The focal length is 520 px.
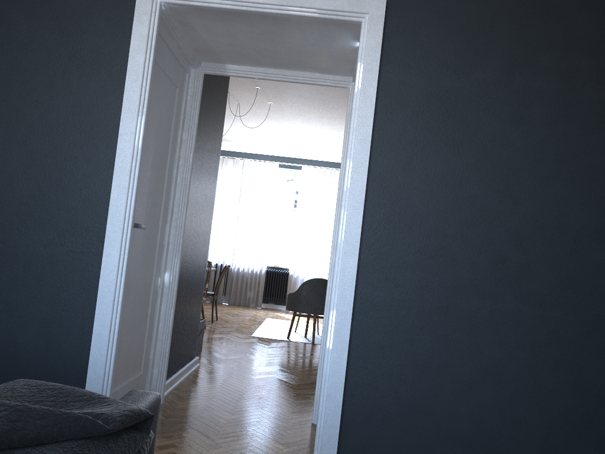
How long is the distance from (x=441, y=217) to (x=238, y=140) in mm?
7423

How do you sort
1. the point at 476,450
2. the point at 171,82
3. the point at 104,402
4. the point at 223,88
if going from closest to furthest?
the point at 104,402 → the point at 476,450 → the point at 171,82 → the point at 223,88

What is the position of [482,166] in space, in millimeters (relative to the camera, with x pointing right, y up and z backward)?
(835, 316, -2423)

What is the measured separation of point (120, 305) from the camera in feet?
8.01

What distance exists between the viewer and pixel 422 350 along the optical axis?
2392 millimetres

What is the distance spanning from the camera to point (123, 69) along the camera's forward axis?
8.19 ft

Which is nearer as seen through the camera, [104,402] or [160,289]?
[104,402]

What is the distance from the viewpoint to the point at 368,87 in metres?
2.42

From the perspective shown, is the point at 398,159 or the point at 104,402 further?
the point at 398,159

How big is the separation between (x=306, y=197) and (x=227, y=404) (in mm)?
6754

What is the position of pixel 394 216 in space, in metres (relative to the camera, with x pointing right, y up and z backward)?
(0.43, 0.09, -2.42)

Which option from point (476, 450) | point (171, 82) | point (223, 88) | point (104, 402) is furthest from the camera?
point (223, 88)

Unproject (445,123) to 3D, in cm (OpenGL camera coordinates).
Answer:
(67, 52, -244)

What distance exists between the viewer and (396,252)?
95.2 inches

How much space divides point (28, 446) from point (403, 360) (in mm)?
1694

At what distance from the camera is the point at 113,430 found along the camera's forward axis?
1.15 meters

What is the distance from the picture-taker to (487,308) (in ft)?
7.85

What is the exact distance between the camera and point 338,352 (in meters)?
2.37

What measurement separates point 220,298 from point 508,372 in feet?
26.1

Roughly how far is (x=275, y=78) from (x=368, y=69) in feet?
3.76

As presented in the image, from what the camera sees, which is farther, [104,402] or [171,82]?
[171,82]

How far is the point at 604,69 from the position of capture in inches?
95.5

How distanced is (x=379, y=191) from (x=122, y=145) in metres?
1.22
